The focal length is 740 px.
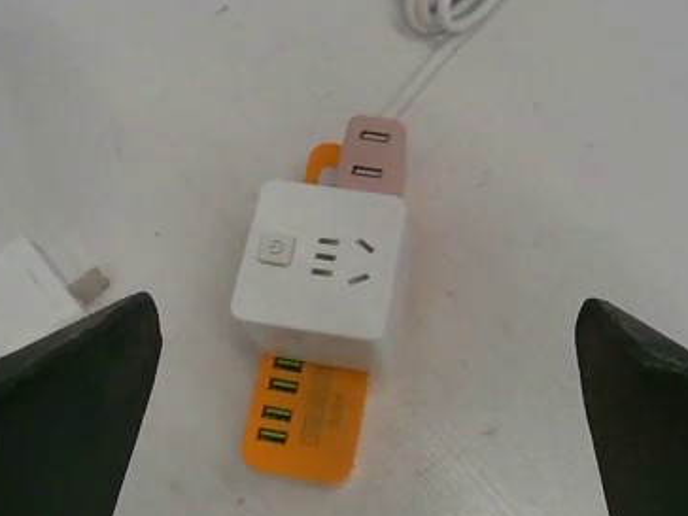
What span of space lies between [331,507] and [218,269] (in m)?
0.13

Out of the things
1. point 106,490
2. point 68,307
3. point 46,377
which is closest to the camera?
point 46,377

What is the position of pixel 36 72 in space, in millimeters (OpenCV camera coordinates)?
(-173, -105, 426)

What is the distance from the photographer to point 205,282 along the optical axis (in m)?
0.38

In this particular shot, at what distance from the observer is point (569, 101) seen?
0.41m

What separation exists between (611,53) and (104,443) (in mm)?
382

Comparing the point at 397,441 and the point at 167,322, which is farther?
the point at 167,322

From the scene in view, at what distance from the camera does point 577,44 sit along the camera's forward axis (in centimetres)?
42.3

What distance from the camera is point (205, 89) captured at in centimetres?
41.9

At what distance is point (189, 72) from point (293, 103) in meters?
0.06

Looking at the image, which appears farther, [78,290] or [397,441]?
[78,290]

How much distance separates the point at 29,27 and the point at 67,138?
0.266ft

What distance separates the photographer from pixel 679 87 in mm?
411

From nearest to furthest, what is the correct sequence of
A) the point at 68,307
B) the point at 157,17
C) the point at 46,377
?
the point at 46,377 → the point at 68,307 → the point at 157,17

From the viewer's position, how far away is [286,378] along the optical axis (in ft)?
1.08

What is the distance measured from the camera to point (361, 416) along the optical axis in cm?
32.3

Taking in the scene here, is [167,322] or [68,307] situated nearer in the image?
[68,307]

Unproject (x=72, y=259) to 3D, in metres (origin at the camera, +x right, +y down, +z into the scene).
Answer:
(-0.137, 0.001, 0.385)

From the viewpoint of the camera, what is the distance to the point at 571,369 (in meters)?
0.36

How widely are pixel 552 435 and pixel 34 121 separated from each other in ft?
1.04

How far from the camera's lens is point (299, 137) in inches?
15.99

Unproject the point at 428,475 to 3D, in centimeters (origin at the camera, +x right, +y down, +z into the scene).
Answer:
(3.9, 10.0, 34.3)

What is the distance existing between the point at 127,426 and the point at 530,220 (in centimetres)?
28.6
